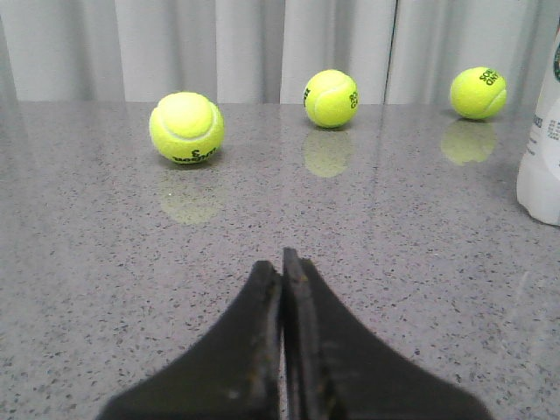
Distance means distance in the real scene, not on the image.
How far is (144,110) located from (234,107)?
0.428 feet

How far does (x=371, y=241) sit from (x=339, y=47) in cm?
42.7

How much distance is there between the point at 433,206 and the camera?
346mm

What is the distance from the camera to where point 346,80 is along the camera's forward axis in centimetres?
51.4

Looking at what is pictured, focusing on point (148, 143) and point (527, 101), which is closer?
point (148, 143)

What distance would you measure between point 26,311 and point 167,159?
23.3 cm

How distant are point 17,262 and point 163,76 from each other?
0.43 meters

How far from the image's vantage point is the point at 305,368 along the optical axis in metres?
0.08

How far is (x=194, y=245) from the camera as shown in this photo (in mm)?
291

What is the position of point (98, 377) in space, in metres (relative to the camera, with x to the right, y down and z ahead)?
(-0.081, 0.083, 0.192)

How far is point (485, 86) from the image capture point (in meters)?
0.54

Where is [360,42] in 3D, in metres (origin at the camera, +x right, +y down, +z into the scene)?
(0.116, -0.215, 0.626)

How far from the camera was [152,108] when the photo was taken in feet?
2.08

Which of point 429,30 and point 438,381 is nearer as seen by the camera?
point 438,381

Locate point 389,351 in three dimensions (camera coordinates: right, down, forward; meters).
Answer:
(0.019, 0.028, 0.074)

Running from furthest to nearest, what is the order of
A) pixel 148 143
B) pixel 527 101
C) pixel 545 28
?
pixel 527 101 → pixel 545 28 → pixel 148 143

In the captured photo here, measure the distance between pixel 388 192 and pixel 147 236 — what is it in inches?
7.92

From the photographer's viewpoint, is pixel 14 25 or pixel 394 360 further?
pixel 14 25

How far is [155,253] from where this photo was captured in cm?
28.3

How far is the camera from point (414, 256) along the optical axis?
27.9 cm

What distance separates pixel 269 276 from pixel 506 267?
0.21 metres

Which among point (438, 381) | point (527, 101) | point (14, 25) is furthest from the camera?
point (527, 101)

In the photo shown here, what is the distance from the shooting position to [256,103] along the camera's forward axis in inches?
26.07
